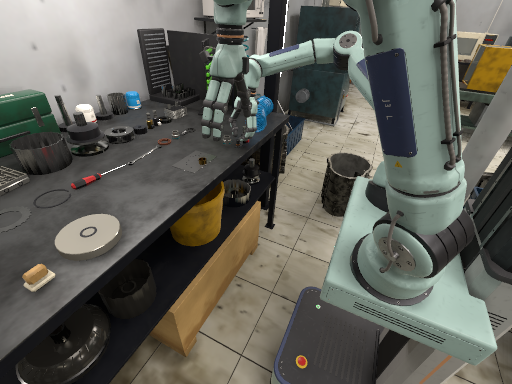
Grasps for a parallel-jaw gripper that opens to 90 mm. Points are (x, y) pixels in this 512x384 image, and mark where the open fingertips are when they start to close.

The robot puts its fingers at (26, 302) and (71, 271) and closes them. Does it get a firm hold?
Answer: No

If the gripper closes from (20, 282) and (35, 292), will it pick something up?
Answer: Yes

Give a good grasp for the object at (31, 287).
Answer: [[15, 294], [61, 266]]

